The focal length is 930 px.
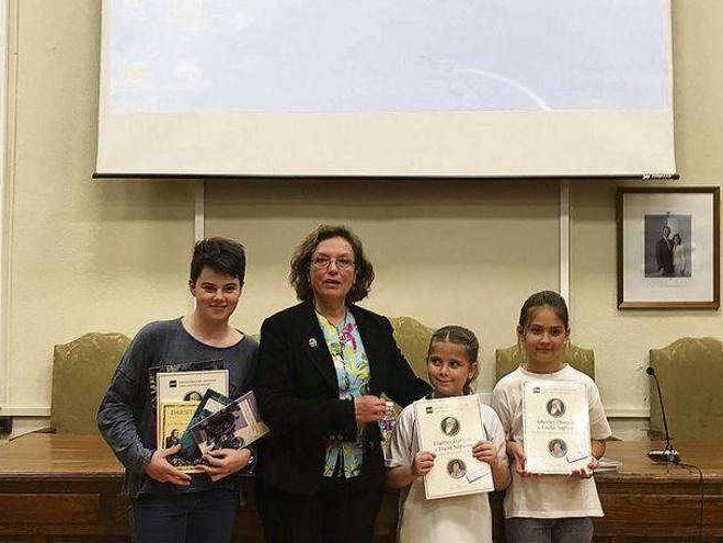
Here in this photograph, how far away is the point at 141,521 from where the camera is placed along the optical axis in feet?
9.47

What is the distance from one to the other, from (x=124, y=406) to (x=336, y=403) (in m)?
0.66

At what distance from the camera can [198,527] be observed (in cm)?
292

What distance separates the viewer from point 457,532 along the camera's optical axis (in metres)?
2.98

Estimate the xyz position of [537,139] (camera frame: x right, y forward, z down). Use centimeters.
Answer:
(98, 517, -73)

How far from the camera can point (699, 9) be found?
17.6 feet

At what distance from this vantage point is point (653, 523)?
11.0 feet

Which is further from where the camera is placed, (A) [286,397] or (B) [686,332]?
(B) [686,332]

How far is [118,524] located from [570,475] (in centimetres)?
161

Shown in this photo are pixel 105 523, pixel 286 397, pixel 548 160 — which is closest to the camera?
pixel 286 397

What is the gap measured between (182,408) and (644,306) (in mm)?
3308

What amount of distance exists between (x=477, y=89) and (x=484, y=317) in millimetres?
1307

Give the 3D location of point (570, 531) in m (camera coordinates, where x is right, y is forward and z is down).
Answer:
(0.69, 3.06, 0.86)

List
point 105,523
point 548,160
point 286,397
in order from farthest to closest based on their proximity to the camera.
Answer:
point 548,160 > point 105,523 > point 286,397

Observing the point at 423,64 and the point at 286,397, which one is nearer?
the point at 286,397

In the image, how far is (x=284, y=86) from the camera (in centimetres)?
524

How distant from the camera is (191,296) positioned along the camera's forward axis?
5.47 metres

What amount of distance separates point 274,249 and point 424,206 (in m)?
0.91

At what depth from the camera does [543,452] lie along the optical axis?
3040 mm

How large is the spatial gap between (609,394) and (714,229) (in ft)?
3.71

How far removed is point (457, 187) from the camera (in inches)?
214

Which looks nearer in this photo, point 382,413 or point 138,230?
point 382,413

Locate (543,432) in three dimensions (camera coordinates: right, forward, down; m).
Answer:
(0.60, 3.05, 0.53)
